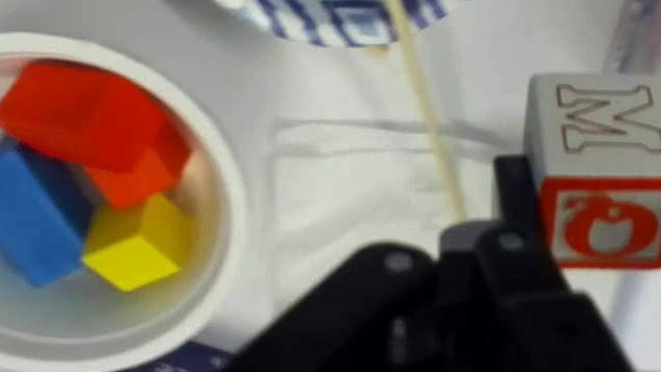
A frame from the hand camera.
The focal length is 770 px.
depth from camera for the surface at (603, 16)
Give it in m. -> 0.34 meters.
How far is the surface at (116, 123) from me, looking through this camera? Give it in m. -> 0.32 meters.
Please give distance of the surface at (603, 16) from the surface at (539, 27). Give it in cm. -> 3 centimeters.
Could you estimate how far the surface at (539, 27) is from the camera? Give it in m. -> 0.35 meters.
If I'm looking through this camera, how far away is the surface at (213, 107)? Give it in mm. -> 371 millimeters.
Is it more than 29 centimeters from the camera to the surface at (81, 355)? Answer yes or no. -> Yes.
